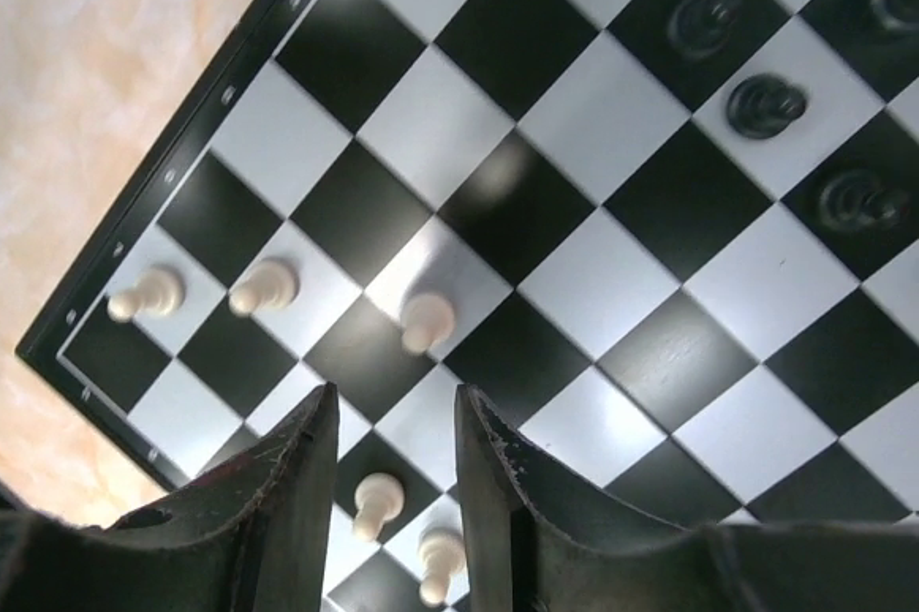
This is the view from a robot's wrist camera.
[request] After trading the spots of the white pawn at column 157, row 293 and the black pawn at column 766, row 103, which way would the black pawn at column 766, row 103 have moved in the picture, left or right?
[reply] left
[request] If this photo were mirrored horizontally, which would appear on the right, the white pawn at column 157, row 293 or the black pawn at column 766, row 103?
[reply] the white pawn
